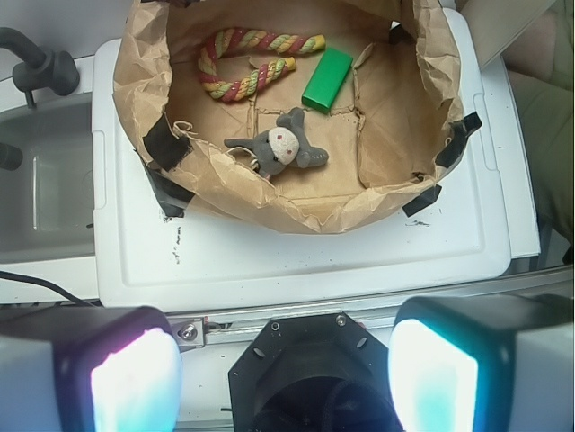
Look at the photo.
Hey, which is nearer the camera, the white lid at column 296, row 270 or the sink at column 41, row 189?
the white lid

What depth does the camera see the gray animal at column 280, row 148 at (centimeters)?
25.1 centimeters

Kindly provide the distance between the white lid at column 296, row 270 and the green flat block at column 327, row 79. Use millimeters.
187 millimeters

